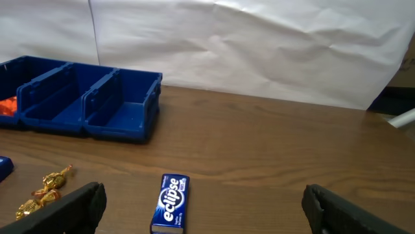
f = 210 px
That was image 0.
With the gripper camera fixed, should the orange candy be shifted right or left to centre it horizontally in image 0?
right
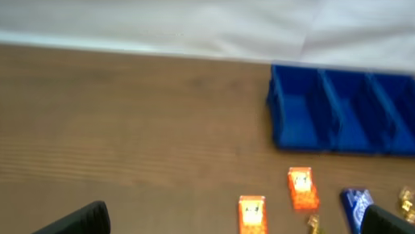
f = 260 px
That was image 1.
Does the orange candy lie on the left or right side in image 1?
right
